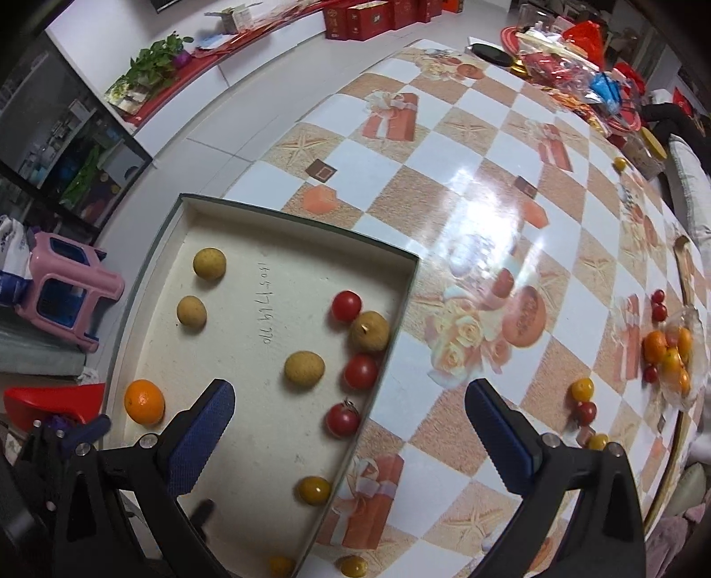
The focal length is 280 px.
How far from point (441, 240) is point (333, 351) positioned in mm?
123

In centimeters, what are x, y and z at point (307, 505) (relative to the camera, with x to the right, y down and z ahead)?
(-3.5, 16.4, 15.9)

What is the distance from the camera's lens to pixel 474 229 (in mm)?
218

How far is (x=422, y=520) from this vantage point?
6.02 inches

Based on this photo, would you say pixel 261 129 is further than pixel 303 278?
Yes

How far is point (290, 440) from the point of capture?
0.17m

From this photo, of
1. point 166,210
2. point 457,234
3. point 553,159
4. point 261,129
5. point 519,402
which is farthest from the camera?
point 261,129

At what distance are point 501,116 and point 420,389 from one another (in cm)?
33.4

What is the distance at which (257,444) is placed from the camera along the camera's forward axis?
0.17m

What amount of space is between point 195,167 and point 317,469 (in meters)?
1.29

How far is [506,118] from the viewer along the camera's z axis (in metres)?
0.26

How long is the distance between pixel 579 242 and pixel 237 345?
0.33m

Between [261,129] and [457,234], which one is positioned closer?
[457,234]

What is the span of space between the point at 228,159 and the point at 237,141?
0.11 metres

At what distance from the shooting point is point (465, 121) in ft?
0.85

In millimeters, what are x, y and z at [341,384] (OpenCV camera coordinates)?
(-10, 67, 185)

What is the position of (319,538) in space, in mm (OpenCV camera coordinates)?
(-28, 200, 152)

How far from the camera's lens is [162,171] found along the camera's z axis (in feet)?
3.38

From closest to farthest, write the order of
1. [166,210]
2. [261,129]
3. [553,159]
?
[553,159], [166,210], [261,129]

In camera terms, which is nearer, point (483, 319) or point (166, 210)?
point (483, 319)

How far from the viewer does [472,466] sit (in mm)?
164

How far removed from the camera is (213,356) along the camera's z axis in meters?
0.19

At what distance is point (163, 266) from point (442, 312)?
0.24m
